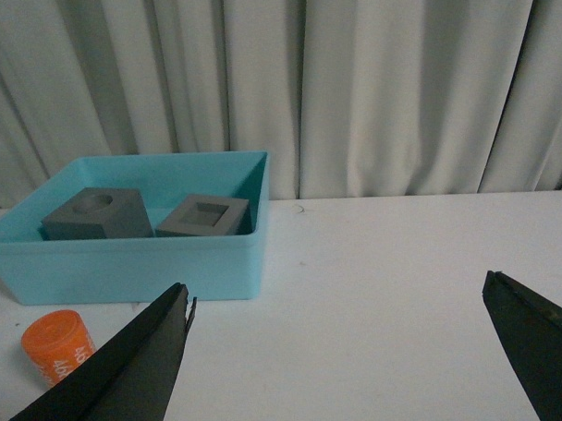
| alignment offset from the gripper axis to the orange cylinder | Left by 20.5 centimeters; down by 18.5 centimeters. |
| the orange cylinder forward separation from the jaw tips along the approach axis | 13.0 centimeters. |
